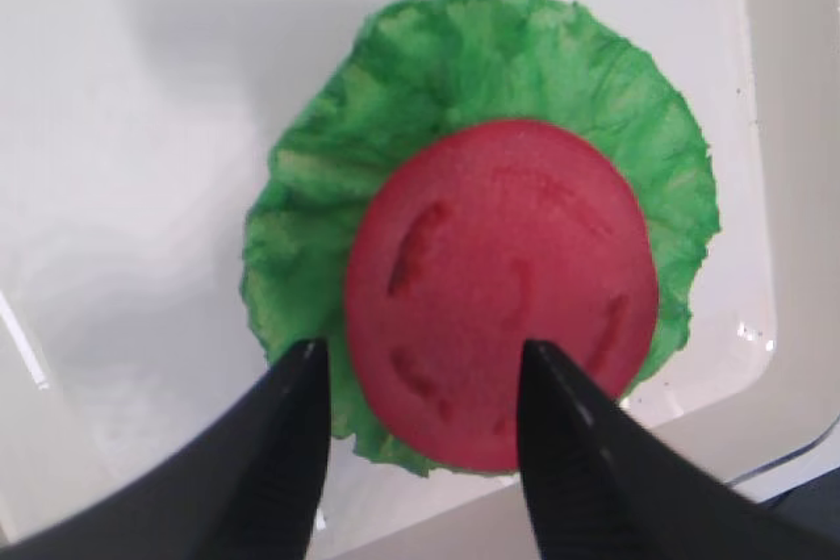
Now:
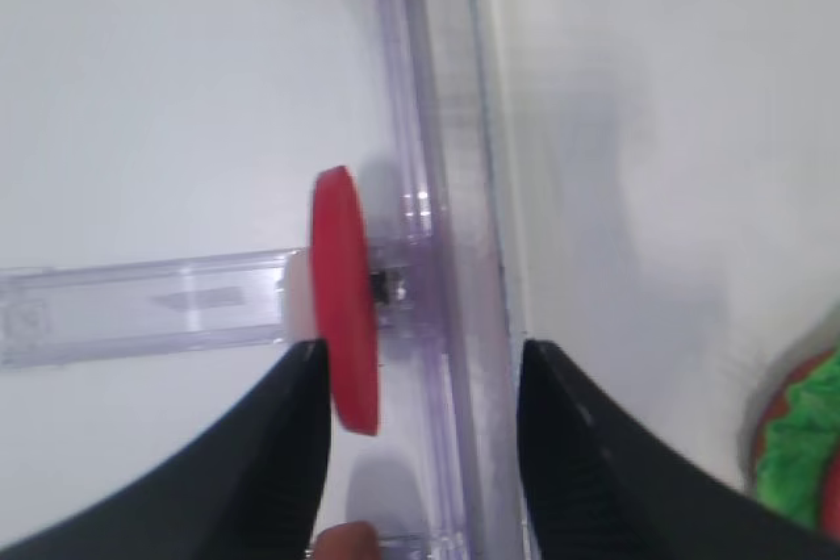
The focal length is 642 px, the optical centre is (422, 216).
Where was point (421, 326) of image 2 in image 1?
out of view
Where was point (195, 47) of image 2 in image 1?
out of view
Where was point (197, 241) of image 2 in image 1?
out of view
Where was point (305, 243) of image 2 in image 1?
out of view
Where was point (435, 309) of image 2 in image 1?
out of view
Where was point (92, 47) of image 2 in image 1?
out of view
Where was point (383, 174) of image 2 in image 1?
out of view
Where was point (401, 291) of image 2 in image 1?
out of view
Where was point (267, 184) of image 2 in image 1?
out of view
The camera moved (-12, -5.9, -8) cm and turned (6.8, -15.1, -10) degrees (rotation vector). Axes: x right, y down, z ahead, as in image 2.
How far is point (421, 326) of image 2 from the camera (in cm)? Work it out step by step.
Match in image 1: out of view, so can't triangulate
Depth ≈ 24.2 cm
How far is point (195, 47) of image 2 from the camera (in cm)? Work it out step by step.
Match in image 1: out of view, so can't triangulate
Depth ≈ 23.6 cm
